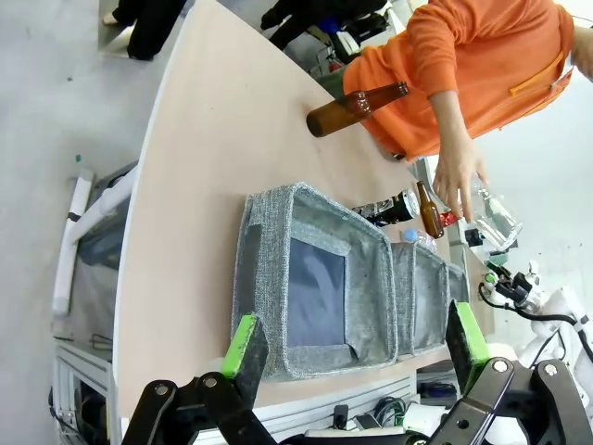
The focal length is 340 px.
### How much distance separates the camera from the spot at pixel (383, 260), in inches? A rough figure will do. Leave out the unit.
23

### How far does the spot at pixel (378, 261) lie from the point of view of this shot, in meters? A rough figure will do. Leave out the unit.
0.58

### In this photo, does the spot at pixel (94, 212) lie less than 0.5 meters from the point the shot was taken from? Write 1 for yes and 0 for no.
0

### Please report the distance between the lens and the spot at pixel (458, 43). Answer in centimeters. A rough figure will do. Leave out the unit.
60

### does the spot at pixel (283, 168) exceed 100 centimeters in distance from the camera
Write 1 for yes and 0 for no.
0

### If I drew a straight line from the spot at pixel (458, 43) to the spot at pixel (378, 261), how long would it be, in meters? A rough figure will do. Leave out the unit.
0.51

